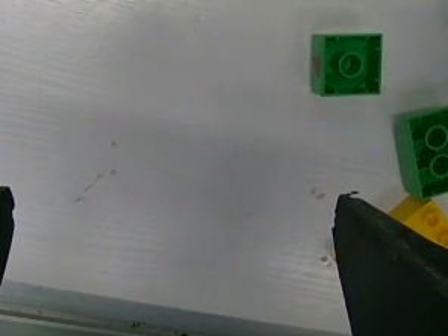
- In which direction, left or right, would the yellow lego at (424, 217) need to slide to be horizontally centred in this wrist-camera image? Answer in JSON.
- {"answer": "left"}
- Is the green lego at (347, 61) wider than 0.8 inches across? Answer in JSON.
- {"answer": true}
- Looking at the frame, which way is the yellow lego at (424, 217) from the green lego at (347, 61), up or down? Answer in JSON.
- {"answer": "down"}
- which way does the green lego at (347, 61) need to move to get to the yellow lego at (424, 217)? left or right? Answer in JSON.
- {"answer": "right"}
